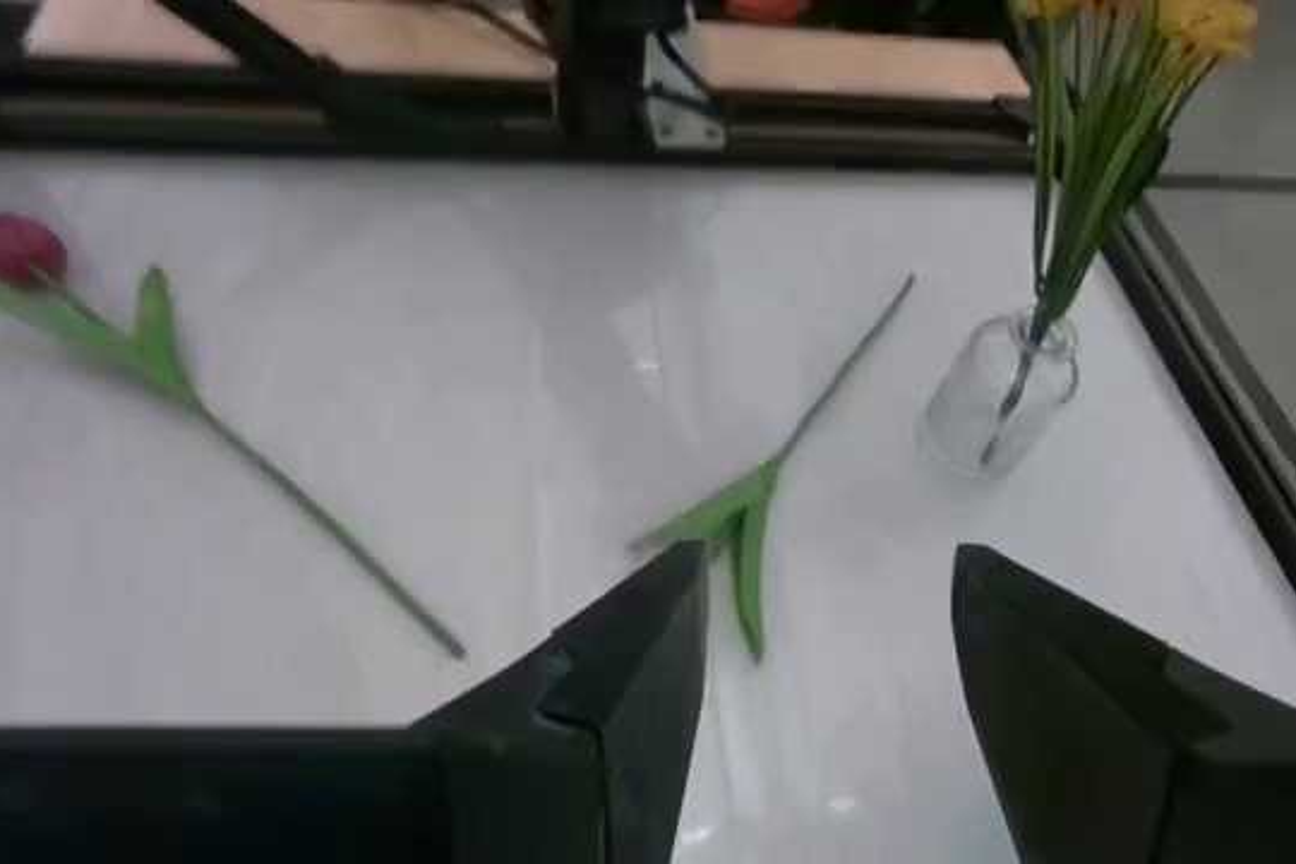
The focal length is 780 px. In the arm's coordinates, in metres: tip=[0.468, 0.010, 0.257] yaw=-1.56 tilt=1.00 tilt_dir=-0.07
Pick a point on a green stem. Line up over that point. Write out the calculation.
Green stem: pixel (255, 457)
Going straight down, the gripper lands at: (711, 848)
Error right in the image ≈ -0.224 m
Error up in the image ≈ 0.155 m
Image right, in the arm's axes = (cos(yaw), sin(yaw)) = (cos(-1.56), sin(-1.56)) = (0.011, -1.000)
Image up, in the arm's axes = (-sin(yaw), cos(yaw)) = (1.000, 0.011)
Move = error right * image right + error up * image up = -0.224 * (0.011, -1.000) + 0.155 * (1.000, 0.011) = (0.153, 0.226) m
New position = tip + move = (0.468, 0.010) + (0.153, 0.226) = (0.621, 0.236) m
Distance to move = sqrt(0.153^2 + 0.226^2) = 0.273 m
Lined up already (within 0.02 m)? 0.273 >= 0.02, so no
